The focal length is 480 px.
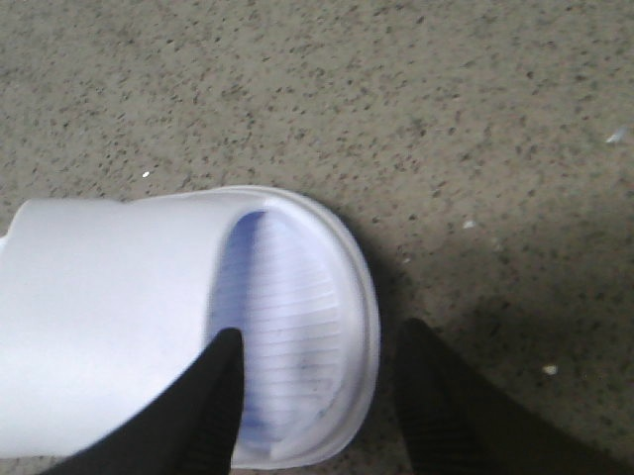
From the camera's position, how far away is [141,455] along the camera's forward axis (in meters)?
0.07

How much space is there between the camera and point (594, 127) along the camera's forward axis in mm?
162

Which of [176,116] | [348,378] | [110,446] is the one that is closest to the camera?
[110,446]

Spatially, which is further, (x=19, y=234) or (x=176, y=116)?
(x=176, y=116)

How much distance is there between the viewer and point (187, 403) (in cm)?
8.0

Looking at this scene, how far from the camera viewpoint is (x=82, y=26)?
0.29 metres

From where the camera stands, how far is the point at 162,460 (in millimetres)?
65

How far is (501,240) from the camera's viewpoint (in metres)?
0.16

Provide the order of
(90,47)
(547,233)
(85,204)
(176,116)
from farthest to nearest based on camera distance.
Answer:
(90,47) > (176,116) > (85,204) > (547,233)

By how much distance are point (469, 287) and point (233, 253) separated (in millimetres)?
81

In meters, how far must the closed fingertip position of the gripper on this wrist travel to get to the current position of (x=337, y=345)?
0.03

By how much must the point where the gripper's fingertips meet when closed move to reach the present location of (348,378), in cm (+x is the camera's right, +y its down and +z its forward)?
(0.7, 1.0, 1.8)

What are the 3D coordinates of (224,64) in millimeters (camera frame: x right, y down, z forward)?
(-47, -79, 238)

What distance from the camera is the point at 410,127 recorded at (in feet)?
0.62

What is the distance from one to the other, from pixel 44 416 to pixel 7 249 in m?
0.06

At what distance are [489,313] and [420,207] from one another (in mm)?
44

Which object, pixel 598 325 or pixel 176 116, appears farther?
pixel 176 116

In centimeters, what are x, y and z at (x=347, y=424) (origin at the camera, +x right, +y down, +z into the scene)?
(0.7, 5.5, 13.7)

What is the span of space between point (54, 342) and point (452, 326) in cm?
12.3

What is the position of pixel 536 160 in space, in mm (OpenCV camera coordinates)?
(73, -23, 166)

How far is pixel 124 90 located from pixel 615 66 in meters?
0.23

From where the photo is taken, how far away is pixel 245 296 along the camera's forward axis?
0.17 m

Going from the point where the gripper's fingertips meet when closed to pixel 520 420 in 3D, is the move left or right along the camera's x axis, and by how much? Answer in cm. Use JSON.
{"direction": "right", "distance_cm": 2.9}

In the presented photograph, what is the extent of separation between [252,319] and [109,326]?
0.04 m

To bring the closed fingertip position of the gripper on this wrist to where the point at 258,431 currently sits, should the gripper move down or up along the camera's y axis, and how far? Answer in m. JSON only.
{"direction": "down", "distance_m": 0.029}

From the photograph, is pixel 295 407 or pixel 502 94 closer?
pixel 295 407

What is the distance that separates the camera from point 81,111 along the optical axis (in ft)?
0.87
